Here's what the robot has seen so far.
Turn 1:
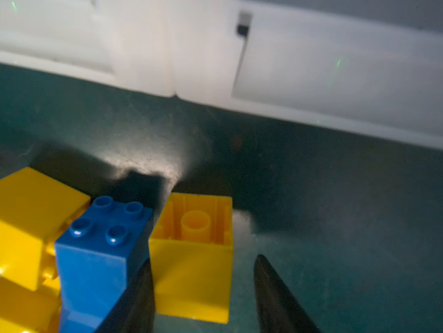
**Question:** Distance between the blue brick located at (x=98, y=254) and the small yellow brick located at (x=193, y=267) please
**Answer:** A string stretched from the blue brick located at (x=98, y=254) to the small yellow brick located at (x=193, y=267) would measure 3.9 centimetres.

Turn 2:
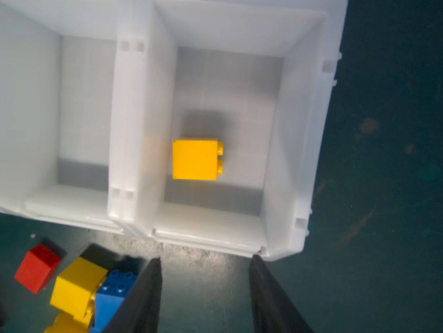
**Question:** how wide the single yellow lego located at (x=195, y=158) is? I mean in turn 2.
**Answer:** To fit around the single yellow lego located at (x=195, y=158), the fingers should spread 4.2 centimetres.

